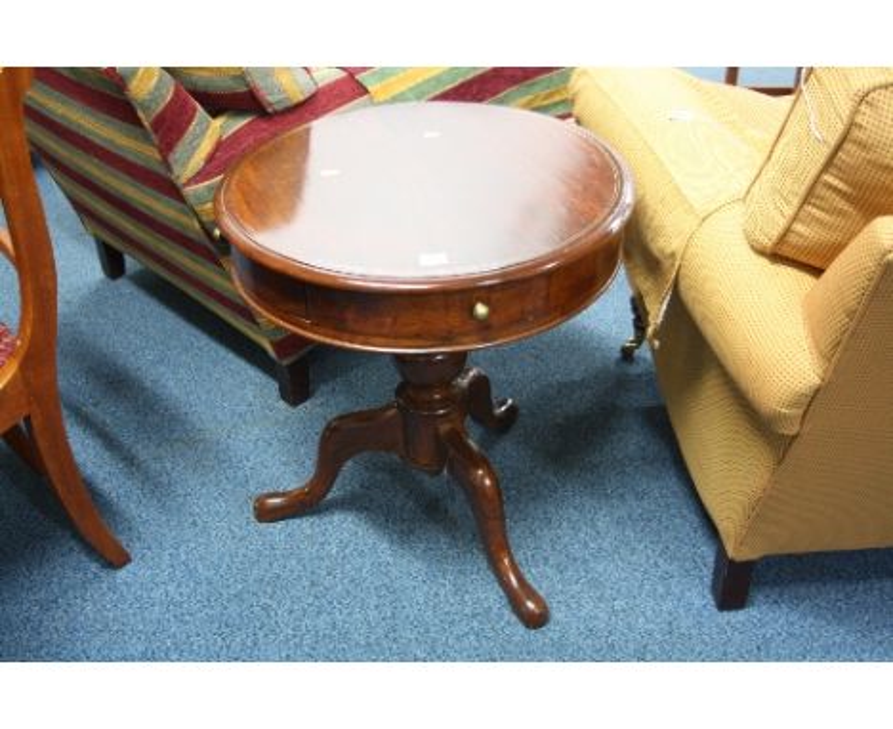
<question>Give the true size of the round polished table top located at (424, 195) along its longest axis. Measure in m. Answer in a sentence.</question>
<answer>The overall length of the round polished table top located at (424, 195) works out to 0.58 m.</answer>
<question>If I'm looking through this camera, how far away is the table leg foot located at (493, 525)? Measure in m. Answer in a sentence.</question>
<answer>The camera sees the table leg foot located at (493, 525) at a depth of 1.93 m.</answer>
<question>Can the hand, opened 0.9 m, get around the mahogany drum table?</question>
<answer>yes</answer>
